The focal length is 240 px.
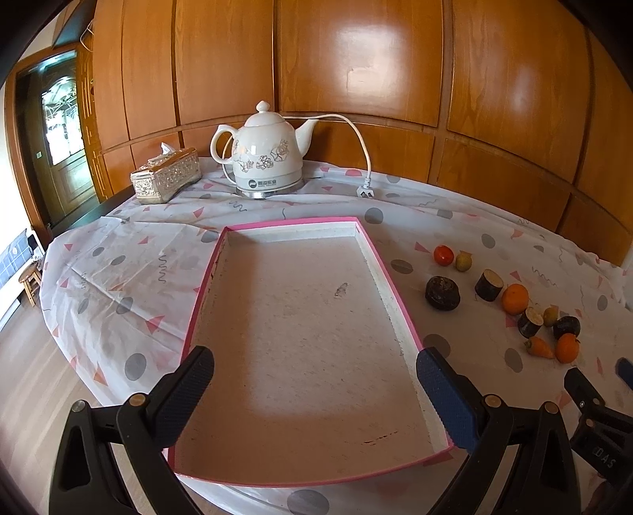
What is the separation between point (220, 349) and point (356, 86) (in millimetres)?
535

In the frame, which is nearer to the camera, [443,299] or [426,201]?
[443,299]

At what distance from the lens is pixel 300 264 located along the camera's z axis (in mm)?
291

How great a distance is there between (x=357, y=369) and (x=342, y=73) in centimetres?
54.4

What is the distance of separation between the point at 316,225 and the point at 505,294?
0.271 m

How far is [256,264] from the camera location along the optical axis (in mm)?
292

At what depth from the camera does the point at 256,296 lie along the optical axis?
25.2 centimetres

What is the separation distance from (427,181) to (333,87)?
11.64 inches

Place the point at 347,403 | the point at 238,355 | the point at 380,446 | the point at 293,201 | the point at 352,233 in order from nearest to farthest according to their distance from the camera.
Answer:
the point at 380,446 < the point at 347,403 < the point at 238,355 < the point at 352,233 < the point at 293,201

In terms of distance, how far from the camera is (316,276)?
0.275 meters

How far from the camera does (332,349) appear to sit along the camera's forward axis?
204 mm

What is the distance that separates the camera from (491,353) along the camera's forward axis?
0.194 m

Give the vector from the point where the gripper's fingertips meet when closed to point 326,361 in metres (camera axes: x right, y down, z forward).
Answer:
(0.010, 0.037, 0.064)

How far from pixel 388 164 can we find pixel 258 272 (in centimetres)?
39.3

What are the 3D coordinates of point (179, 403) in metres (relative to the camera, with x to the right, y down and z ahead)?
(-0.050, 0.047, 0.070)

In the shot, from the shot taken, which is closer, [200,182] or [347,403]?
[347,403]

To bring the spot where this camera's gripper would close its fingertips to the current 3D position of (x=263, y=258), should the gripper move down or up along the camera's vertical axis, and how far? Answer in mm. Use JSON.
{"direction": "up", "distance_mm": 56}

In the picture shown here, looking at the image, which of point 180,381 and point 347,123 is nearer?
point 180,381

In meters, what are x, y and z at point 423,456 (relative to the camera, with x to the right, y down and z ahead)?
(0.079, 0.131, 0.127)

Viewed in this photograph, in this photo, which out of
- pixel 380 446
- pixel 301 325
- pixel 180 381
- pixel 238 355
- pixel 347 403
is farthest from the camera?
pixel 301 325

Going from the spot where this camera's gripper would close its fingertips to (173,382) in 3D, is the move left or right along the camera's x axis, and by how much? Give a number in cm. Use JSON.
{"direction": "left", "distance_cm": 5.3}

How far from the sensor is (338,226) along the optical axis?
1.073ft

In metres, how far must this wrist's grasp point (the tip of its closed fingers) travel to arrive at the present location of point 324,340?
0.084

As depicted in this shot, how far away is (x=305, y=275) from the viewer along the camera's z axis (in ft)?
0.903

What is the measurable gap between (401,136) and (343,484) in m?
0.564

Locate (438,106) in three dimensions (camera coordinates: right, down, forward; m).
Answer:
(0.254, -0.345, 0.357)

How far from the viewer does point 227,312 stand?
0.766ft
